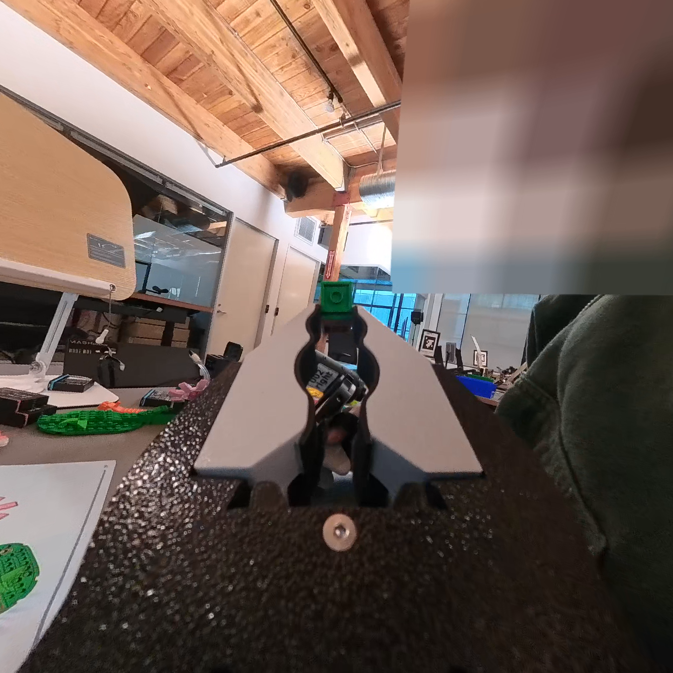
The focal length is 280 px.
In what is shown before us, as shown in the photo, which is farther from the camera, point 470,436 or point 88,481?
point 88,481

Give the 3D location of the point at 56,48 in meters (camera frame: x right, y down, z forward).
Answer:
(-2.615, -2.690, 2.641)

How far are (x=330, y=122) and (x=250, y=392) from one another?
4.30m

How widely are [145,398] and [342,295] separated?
41.5 centimetres

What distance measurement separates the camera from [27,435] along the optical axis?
0.28 m

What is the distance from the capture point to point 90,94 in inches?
113.04

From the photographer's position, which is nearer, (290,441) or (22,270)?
(290,441)

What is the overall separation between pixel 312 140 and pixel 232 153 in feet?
4.13

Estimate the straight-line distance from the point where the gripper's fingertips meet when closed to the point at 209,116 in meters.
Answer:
4.87

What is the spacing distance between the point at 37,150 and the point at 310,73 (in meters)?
3.47

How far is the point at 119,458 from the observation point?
0.27 m

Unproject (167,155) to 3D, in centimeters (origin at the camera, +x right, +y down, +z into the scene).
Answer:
(-209.6, -225.2, 350.6)

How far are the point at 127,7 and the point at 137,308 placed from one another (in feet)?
10.19

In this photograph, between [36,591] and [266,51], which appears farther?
[266,51]

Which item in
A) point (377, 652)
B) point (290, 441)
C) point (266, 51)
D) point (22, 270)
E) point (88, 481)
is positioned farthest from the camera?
point (266, 51)

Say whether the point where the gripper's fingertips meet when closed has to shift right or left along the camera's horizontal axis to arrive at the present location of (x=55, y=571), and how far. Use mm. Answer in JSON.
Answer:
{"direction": "left", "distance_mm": 147}

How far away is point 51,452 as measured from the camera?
26.2cm

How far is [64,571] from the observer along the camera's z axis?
0.15 m

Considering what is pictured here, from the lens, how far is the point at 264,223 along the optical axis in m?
4.80

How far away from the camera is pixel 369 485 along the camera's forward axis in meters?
0.27

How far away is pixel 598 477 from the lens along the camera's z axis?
0.501 feet

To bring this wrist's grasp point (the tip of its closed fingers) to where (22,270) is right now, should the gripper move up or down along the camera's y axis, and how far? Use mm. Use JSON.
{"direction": "up", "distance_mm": 63}

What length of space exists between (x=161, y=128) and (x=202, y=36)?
138.4cm

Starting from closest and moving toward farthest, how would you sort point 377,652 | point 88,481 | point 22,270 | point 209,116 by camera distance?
point 377,652 → point 88,481 → point 22,270 → point 209,116

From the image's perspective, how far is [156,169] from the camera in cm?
342.9

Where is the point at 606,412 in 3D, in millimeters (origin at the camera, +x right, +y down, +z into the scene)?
(153, 43, 160)

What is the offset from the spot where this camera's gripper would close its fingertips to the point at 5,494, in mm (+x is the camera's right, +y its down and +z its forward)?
(-234, 127, 47)
